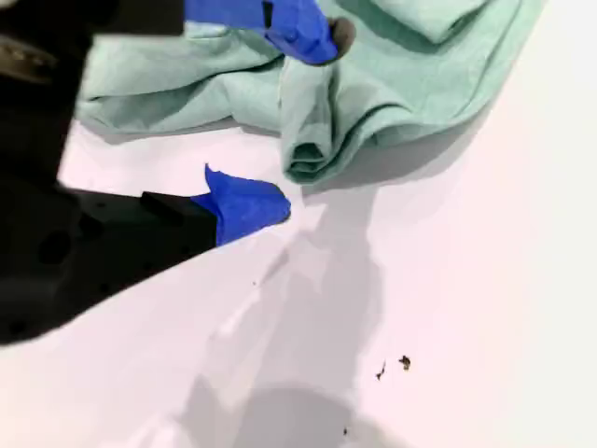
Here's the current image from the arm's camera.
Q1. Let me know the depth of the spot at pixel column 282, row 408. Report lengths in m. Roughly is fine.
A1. Estimated at 0.12 m.

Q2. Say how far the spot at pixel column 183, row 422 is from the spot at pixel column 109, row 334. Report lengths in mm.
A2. Somewhere around 53 mm.

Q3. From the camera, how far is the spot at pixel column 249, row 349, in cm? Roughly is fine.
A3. Roughly 13 cm from the viewpoint.

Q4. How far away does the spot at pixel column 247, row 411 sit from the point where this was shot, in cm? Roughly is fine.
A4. Roughly 12 cm.

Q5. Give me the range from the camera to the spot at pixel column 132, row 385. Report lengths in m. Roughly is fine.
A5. Somewhere near 0.14 m.

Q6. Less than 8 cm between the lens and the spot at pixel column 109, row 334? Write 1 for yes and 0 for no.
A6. 0

